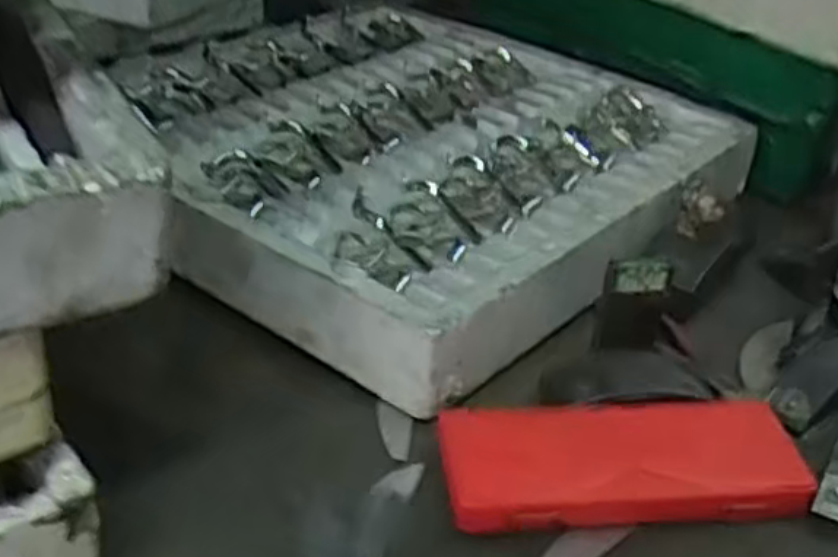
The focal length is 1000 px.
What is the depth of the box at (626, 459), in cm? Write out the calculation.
Endpoints: (443, 473), (805, 459)
Physical span ≈ 25.8 cm
Apparent span = √((805 - 443)² + (473 - 459)²) = 362 px
Distance = focal length · physical span / apparent span = 1000 · 25.8 / 362 = 71.3 cm
